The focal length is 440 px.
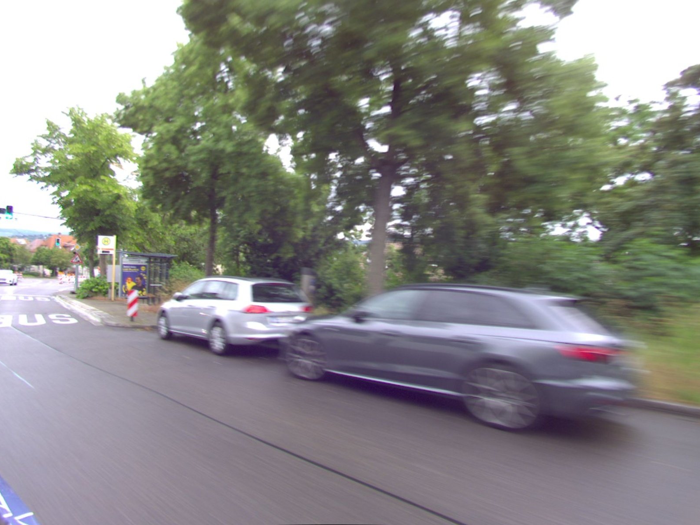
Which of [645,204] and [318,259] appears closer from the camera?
[645,204]

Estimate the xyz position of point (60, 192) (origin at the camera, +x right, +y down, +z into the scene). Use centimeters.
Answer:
(-1828, -432, 2689)

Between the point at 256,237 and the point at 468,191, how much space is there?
10.1m

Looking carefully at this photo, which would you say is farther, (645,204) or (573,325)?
(645,204)

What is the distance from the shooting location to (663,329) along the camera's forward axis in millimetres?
6393

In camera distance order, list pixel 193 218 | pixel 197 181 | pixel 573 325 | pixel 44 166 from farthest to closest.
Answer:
1. pixel 44 166
2. pixel 193 218
3. pixel 197 181
4. pixel 573 325

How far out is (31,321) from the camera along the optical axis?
13.5 metres

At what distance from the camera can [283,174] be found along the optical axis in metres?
13.3

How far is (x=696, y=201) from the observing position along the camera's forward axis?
10251 mm

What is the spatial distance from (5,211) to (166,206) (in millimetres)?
25248

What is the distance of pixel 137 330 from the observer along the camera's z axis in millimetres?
12119

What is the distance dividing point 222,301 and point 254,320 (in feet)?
3.45

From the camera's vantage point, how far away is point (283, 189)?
13.2 metres

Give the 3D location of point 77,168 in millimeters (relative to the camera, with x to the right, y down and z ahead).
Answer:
(-17049, -5706, 26657)

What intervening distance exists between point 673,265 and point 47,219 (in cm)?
3883

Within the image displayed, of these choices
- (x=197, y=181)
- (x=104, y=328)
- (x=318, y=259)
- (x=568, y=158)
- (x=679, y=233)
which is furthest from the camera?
(x=318, y=259)

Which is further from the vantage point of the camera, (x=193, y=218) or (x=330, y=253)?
(x=330, y=253)

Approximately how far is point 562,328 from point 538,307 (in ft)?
1.01

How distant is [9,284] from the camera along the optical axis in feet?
147

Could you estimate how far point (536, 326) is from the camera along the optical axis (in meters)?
4.32

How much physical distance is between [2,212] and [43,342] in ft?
98.5

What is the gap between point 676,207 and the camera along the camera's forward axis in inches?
403

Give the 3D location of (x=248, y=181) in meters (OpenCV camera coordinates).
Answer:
(-2.96, -2.28, 12.60)
